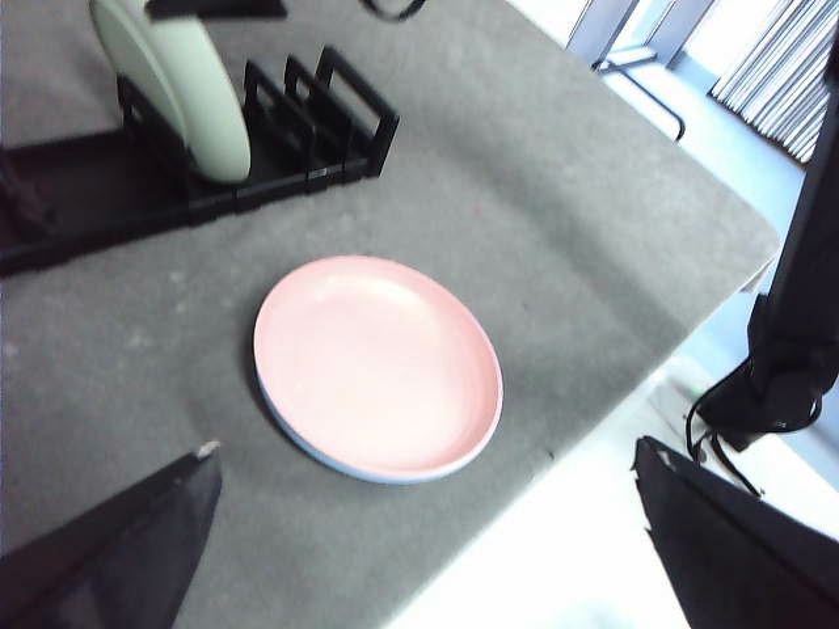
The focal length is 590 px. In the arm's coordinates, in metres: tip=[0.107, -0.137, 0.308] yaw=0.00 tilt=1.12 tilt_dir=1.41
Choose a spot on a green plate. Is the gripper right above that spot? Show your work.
Green plate: at (182, 80)
Going straight down, the gripper lands: below the picture
Offset right in the picture ~ -0.128 m
Offset up in the picture ~ 0.310 m
Picture right, in the arm's axes = (cos(yaw), sin(yaw)) = (cos(0.00), sin(0.00)) = (1.000, 0.000)
Picture up, in the arm's axes = (-sin(yaw), cos(yaw)) = (0.000, 1.000)
Move = offset right * picture right + offset up * picture up = -0.128 * (1.000, 0.000) + 0.310 * (0.000, 1.000) = (-0.128, 0.310) m
New position = tip + move = (0.107, -0.137) + (-0.128, 0.310) = (-0.021, 0.173) m
Length of the move = sqrt((-0.128)**2 + 0.310**2) = 0.335 m
Lined up (within 0.02 m)? 0.335 >= 0.02, so no
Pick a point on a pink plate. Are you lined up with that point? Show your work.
Pink plate: at (372, 362)
Going straight down, the gripper lands: below the picture
Offset right in the picture ~ 0.041 m
Offset up in the picture ~ 0.238 m
Picture right, in the arm's axes = (cos(yaw), sin(yaw)) = (cos(0.00), sin(0.00)) = (1.000, 0.000)
Picture up, in the arm's axes = (-sin(yaw), cos(yaw)) = (0.000, 1.000)
Move = offset right * picture right + offset up * picture up = 0.041 * (1.000, 0.000) + 0.238 * (0.000, 1.000) = (0.041, 0.238) m
New position = tip + move = (0.107, -0.137) + (0.041, 0.238) = (0.148, 0.101) m
Length of the move = sqrt(0.041**2 + 0.238**2) = 0.242 m
Lined up (within 0.02 m)? 0.242 >= 0.02, so no
